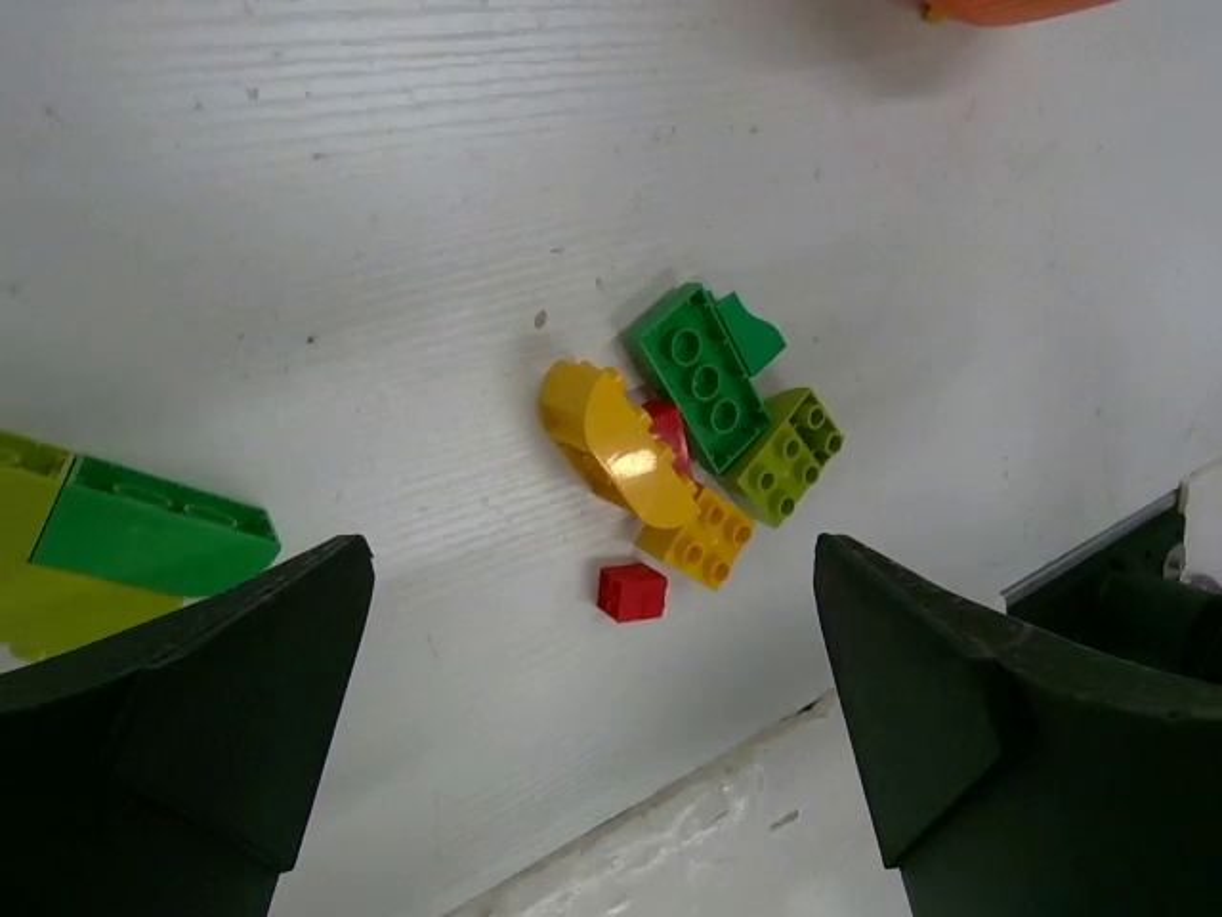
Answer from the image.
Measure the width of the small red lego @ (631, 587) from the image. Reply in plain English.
About 24 millimetres, judging by the image.

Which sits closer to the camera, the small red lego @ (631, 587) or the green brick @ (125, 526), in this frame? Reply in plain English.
The green brick is nearer the lens.

